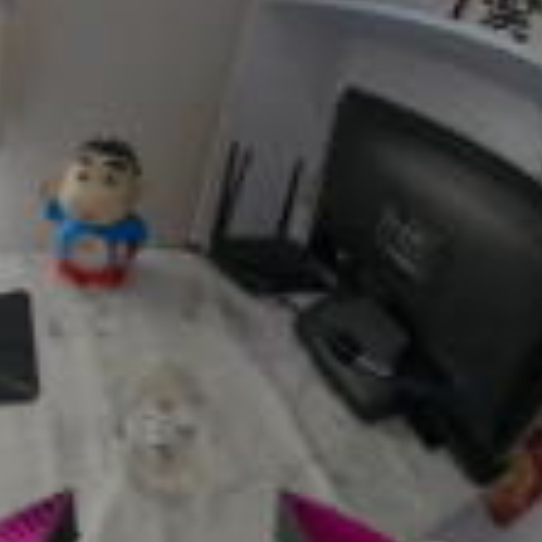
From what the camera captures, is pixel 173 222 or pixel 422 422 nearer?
pixel 422 422

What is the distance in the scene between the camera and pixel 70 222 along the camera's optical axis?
55.8 centimetres

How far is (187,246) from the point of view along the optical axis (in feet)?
2.628

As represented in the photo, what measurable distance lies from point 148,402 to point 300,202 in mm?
770

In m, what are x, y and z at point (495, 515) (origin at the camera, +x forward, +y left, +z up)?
(0.668, -0.490, -0.453)

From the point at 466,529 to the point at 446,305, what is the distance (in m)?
0.556

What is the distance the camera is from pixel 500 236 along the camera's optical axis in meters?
0.446

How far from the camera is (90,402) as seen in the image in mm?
426

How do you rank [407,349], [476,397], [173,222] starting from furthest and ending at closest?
1. [173,222]
2. [407,349]
3. [476,397]

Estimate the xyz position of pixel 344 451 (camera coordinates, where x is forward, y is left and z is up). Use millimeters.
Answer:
(503, -101, -222)

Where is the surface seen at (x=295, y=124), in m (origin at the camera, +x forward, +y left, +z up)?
(0.979, -0.070, 0.349)

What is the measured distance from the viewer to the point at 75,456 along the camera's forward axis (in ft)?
1.186

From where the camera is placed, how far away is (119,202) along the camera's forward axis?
0.535m

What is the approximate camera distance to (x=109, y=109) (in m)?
0.793

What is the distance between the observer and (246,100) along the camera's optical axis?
2.901ft

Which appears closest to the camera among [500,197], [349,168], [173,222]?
[500,197]

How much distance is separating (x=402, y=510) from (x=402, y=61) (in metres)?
0.829

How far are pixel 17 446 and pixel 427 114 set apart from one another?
2.883 feet

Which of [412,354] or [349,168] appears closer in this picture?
[412,354]

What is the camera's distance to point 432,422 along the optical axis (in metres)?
0.574

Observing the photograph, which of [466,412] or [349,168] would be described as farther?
[349,168]

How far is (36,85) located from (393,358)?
0.784 m

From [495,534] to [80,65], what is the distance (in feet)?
4.093
